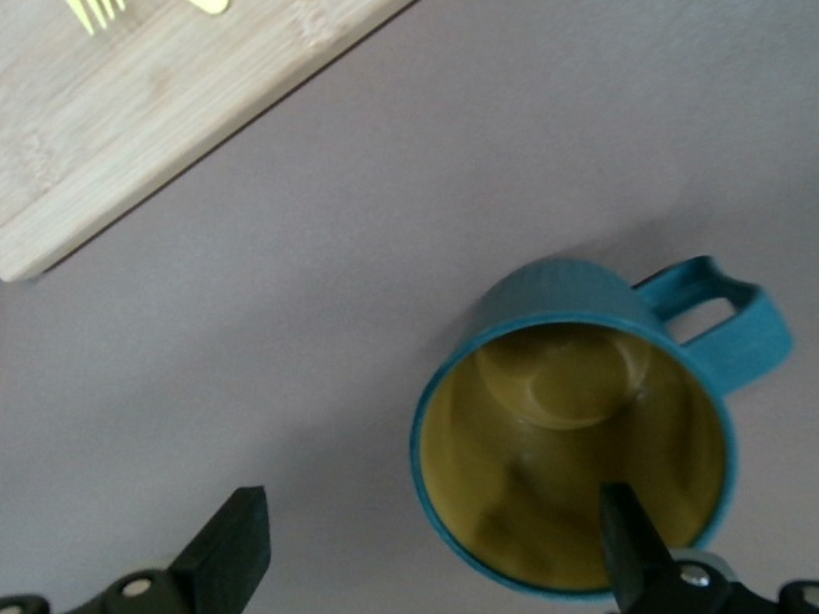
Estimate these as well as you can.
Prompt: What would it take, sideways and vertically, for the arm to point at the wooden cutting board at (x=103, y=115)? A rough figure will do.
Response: I'd say 13 centimeters left and 12 centimeters up.

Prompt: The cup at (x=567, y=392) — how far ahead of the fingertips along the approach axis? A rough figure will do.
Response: Close to 6 centimeters.

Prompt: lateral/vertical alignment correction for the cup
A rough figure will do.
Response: I'd say 5 centimeters right and 1 centimeter up.

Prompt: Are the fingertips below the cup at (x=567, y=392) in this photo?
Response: Yes.

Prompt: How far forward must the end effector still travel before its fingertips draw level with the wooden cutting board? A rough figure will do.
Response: Around 7 centimeters to go.

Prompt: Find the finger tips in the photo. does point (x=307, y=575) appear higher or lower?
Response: Point (x=307, y=575) is lower in the photo.

